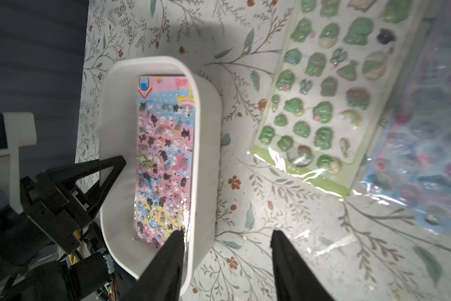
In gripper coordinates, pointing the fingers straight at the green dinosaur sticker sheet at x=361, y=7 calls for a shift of 4 in right and 4 in up.
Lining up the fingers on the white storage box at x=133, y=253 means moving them 5 in left and 7 in down.
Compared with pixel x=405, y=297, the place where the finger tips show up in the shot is higher.
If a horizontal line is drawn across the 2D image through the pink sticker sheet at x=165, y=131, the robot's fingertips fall below it.
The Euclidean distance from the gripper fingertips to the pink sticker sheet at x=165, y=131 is 7 in.
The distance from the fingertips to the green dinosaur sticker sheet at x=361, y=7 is 7 in.
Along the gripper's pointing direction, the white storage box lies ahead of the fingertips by 4 in.
